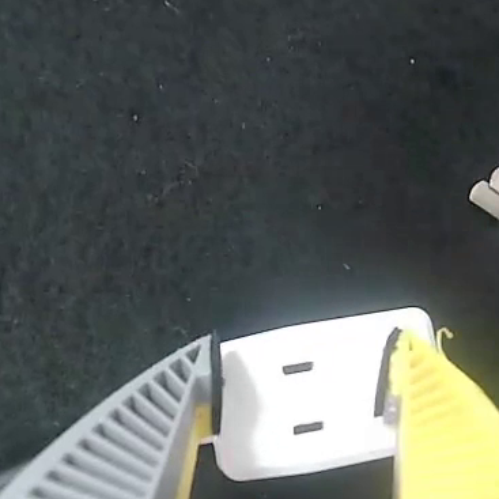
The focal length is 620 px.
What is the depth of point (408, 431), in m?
0.094
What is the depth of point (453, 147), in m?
0.156
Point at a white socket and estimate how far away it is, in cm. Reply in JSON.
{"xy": [307, 411], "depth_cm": 12.3}
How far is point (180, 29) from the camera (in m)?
0.152
